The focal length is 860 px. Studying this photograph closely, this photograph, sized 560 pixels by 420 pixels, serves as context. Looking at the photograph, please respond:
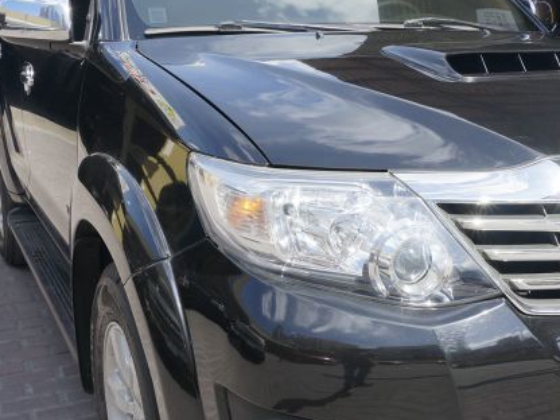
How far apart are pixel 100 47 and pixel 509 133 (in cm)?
131

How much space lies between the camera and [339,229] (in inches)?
66.7

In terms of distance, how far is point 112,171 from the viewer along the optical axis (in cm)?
222

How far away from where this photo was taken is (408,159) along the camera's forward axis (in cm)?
176

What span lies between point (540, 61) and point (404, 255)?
3.48 ft

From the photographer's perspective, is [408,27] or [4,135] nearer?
[408,27]

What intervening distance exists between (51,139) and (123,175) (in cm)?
103

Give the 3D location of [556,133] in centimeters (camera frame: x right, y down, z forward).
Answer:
(61, -17, 187)

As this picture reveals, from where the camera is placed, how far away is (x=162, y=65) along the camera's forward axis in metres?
2.30

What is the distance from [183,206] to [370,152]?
412 mm

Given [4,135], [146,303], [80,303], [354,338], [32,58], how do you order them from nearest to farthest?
[354,338] → [146,303] → [80,303] → [32,58] → [4,135]

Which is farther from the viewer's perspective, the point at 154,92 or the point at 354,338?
the point at 154,92

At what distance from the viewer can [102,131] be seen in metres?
2.40

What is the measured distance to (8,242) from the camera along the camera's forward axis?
4.86m

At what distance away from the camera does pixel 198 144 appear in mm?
1860

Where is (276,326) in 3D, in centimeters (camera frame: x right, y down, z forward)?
(-1, 22, 162)

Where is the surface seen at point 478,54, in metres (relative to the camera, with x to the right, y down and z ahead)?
(0.56, -0.44, 2.38)

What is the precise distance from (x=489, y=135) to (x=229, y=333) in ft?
2.32

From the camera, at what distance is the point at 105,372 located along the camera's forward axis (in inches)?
95.8

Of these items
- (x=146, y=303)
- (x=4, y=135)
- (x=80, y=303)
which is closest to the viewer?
(x=146, y=303)

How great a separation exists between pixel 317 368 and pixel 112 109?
108 centimetres

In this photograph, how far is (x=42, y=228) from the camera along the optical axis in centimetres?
385

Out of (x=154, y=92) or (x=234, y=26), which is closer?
(x=154, y=92)
